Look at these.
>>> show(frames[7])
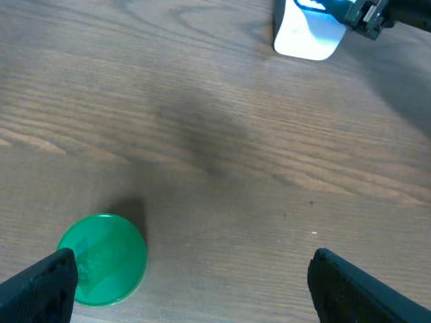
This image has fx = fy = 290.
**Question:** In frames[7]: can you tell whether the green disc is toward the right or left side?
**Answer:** left

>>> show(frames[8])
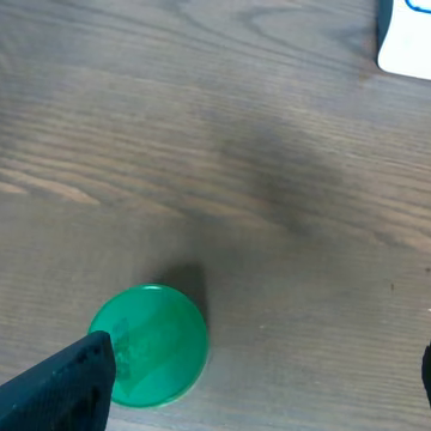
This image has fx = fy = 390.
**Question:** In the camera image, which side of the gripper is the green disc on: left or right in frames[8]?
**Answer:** left

